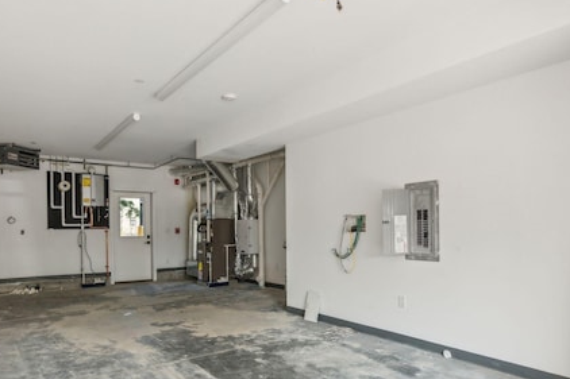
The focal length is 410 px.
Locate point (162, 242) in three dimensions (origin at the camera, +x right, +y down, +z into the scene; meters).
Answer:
(-2.92, 1.28, 9.71)

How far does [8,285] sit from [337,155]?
7.03 metres

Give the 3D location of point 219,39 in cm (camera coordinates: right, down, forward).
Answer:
(-54, -120, 347)

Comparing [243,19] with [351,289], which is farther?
[351,289]

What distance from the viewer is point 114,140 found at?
704cm

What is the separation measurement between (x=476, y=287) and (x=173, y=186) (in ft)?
25.5

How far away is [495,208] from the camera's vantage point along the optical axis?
11.7 feet

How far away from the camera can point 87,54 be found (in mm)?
3721

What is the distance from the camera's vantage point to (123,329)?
486 centimetres

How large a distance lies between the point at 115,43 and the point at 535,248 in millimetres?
3804

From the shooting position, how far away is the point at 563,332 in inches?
120

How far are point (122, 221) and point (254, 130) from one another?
17.4 ft

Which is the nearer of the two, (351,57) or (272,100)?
(351,57)

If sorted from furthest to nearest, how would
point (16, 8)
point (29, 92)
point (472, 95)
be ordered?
point (29, 92)
point (472, 95)
point (16, 8)

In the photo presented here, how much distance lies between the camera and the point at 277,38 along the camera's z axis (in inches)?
137

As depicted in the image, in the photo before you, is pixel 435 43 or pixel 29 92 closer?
pixel 435 43

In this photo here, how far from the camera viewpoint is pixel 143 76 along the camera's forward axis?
4233 mm

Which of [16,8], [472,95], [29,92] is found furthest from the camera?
[29,92]

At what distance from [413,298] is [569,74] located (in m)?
2.33

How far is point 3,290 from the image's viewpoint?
780cm

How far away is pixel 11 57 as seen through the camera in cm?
376

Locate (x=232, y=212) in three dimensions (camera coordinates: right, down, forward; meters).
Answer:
(-1.08, 0.50, 8.50)

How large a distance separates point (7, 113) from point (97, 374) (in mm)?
3940
